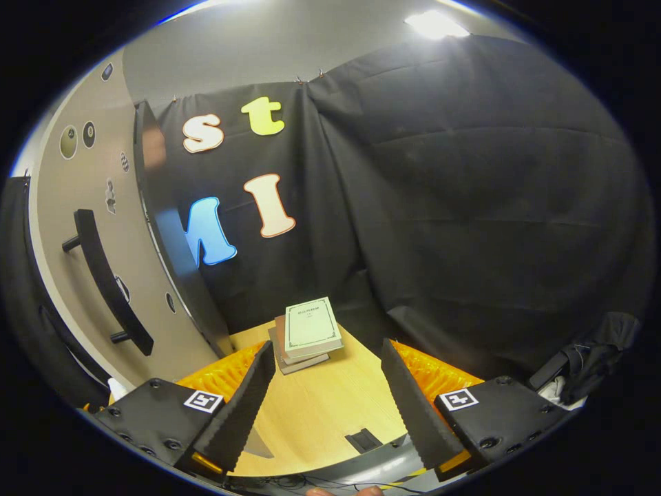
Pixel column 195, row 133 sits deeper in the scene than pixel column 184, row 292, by 35 centimetres.
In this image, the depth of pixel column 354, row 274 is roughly 104 centimetres.
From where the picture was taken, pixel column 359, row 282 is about 103 centimetres away.
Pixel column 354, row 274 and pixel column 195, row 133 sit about 107 centimetres from each other.
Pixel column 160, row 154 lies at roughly 44 centimetres from the camera.
